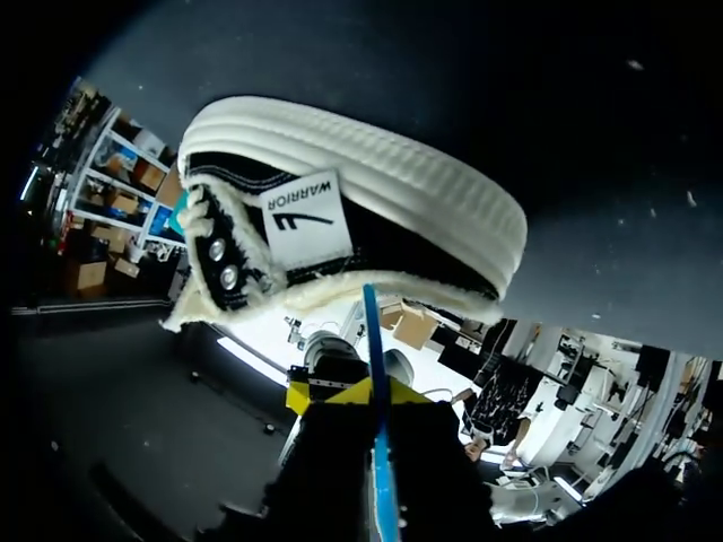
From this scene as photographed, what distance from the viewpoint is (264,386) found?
313.4cm

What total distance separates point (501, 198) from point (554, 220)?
2.6 cm

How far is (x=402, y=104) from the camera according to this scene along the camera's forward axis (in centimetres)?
6.3

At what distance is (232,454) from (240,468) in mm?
247

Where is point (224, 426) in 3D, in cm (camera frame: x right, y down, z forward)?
(-233.6, 211.5, 261.2)

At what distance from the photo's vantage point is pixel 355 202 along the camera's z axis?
86 mm

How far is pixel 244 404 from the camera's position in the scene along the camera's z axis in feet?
9.575

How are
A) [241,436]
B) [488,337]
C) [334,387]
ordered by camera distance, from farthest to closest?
[241,436] > [488,337] > [334,387]

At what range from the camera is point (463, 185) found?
8.0 cm

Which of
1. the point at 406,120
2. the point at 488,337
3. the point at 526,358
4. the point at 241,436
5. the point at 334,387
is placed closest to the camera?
the point at 406,120

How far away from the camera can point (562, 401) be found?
2651 millimetres

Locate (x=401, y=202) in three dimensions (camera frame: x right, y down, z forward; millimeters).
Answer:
(9, -31, 83)

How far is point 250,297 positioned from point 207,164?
88 mm

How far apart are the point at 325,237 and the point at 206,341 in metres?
4.186

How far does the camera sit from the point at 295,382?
0.202 m

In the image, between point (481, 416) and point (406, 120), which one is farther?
point (481, 416)

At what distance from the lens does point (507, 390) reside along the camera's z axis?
4.416 ft

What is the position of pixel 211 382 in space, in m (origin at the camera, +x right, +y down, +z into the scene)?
(-2.615, 1.490, 2.872)

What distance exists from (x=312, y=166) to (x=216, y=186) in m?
0.061

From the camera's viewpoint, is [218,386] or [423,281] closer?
[423,281]

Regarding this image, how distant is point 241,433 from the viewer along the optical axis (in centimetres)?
268.0

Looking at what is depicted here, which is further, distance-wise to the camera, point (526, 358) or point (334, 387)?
point (526, 358)

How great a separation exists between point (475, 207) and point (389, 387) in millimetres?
75
